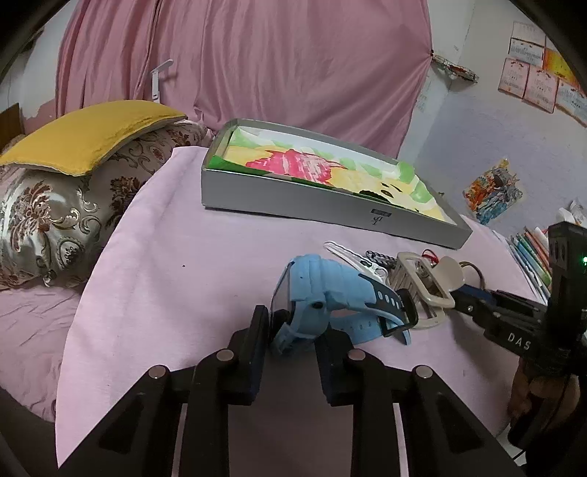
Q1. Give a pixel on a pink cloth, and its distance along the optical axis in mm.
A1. column 176, row 257, 144 millimetres

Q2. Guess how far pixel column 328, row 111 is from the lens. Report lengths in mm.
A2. approximately 1100 millimetres

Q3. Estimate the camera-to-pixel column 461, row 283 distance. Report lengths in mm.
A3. approximately 138 millimetres

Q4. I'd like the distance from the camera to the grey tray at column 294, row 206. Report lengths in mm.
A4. approximately 192 millimetres

